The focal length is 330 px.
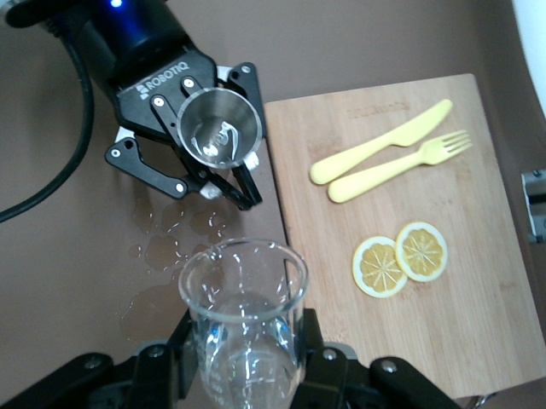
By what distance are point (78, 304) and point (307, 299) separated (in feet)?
0.698

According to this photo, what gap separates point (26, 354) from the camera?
0.293m

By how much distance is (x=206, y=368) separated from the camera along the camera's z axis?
137mm

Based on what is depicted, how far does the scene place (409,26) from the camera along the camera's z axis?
1.220 feet

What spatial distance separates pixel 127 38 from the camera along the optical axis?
0.183 metres

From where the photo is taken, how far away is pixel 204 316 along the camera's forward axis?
4.92 inches

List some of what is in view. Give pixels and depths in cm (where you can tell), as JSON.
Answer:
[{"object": "steel jigger", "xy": [215, 128], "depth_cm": 20.4}, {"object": "clear glass beaker", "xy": [245, 329]}]

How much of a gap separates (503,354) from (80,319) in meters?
0.413

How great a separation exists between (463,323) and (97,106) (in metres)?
0.422

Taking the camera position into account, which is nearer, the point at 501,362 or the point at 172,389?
the point at 172,389

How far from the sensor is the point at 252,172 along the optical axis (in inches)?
13.14

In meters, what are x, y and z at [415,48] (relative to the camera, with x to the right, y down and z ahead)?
(0.159, -0.178, 0.369)

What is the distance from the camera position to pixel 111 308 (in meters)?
0.306

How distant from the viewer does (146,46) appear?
0.186 metres

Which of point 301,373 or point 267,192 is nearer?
point 301,373

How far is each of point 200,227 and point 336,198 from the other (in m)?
0.135

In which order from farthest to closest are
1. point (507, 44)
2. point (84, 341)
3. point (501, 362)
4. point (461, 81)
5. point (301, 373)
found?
point (507, 44)
point (461, 81)
point (501, 362)
point (84, 341)
point (301, 373)

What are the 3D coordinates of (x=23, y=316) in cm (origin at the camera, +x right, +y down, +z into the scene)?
(-22.8, 10.0, 29.6)
